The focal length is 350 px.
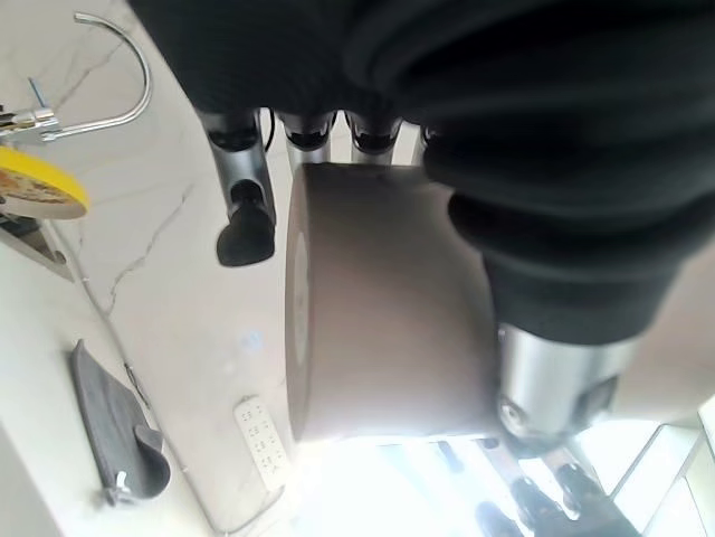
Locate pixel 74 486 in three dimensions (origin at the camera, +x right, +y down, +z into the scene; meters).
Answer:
(-0.256, 0.174, 0.304)

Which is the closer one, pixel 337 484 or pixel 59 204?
pixel 59 204

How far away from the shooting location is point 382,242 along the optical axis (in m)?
0.089

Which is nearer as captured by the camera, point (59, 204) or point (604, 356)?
point (604, 356)

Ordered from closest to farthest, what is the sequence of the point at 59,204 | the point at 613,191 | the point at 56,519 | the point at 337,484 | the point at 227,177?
1. the point at 613,191
2. the point at 227,177
3. the point at 56,519
4. the point at 59,204
5. the point at 337,484

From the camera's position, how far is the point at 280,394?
0.859 m

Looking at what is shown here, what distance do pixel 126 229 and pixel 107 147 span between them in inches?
7.74

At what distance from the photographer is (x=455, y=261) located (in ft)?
0.290

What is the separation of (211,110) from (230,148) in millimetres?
32

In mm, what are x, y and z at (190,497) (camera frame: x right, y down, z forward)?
(-359, 433, 721)

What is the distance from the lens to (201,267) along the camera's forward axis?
0.828m

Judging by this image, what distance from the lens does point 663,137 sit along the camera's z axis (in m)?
0.043

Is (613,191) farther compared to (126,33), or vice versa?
(126,33)

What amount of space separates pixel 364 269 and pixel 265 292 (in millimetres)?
833

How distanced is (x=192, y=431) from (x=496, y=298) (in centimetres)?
86.8

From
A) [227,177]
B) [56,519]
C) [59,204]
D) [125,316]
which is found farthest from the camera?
[125,316]

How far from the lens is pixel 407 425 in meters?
0.089

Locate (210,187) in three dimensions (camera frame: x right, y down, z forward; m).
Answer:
(-0.380, -0.254, 0.863)

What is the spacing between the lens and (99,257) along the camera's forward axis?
2.453 ft

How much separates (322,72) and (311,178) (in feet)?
0.112

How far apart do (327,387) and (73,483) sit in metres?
0.361

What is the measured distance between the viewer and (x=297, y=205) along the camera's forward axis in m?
0.107

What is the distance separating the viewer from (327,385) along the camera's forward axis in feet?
0.278
